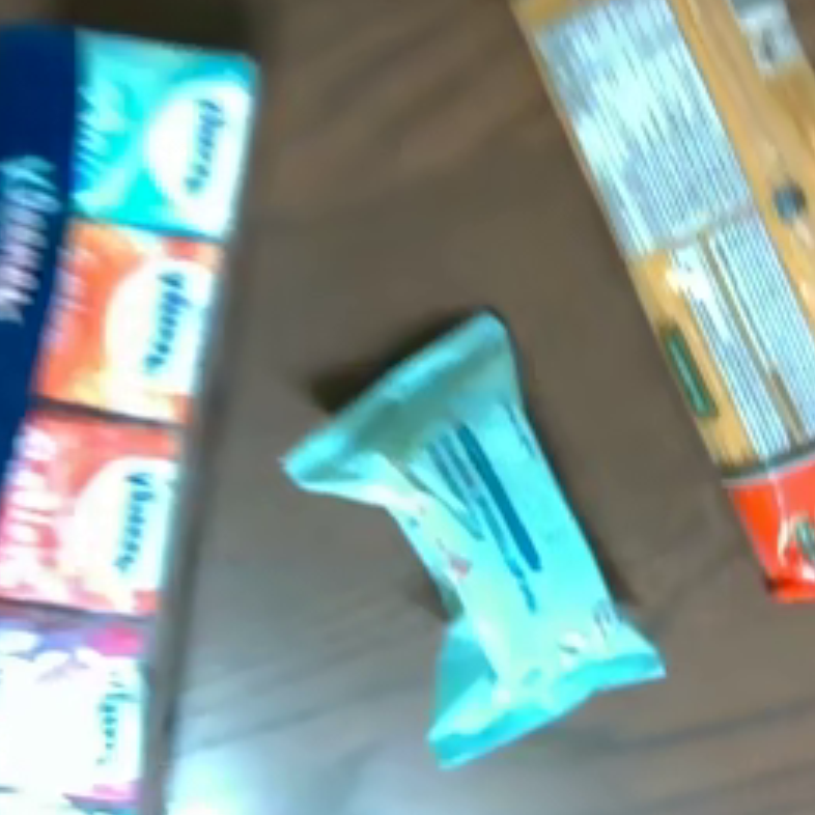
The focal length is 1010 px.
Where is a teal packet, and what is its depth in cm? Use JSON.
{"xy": [471, 533], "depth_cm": 30.3}
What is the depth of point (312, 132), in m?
0.34
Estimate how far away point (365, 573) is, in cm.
34.5
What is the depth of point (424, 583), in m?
0.35
